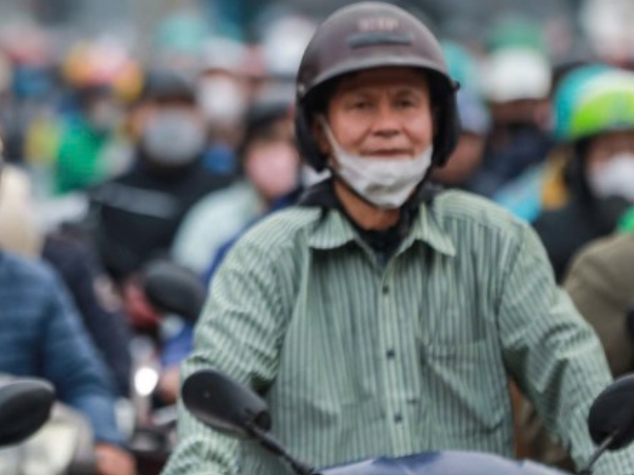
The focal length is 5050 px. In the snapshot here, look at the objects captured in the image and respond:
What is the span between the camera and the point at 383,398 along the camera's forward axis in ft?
34.6

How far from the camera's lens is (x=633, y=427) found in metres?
9.53

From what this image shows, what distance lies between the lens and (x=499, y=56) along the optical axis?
28687 millimetres

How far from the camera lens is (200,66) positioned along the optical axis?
31679mm

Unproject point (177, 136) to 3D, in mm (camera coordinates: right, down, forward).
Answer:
(-635, -463, 23038)

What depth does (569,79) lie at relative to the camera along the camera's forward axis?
2212 cm

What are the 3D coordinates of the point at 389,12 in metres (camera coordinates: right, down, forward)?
(0.15, -0.48, 10.84)

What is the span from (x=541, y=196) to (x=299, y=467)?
9882mm

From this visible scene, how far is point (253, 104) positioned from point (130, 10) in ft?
131

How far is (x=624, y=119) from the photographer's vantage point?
1715cm

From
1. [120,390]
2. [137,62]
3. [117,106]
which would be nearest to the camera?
[120,390]

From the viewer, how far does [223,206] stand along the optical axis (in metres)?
19.6

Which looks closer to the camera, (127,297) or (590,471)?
(590,471)

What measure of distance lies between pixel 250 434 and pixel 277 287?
4.20 feet

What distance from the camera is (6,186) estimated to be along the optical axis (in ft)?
58.9

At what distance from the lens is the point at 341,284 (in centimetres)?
1075

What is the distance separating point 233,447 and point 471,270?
0.69 m

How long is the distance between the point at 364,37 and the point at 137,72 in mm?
25658

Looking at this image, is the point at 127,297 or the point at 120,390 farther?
the point at 127,297

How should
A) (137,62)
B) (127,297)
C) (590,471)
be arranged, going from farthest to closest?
(137,62) > (127,297) > (590,471)

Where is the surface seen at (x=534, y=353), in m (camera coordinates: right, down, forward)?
(0.46, 0.24, 10.64)

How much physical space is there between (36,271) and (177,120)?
28.8ft

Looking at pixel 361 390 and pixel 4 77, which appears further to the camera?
pixel 4 77
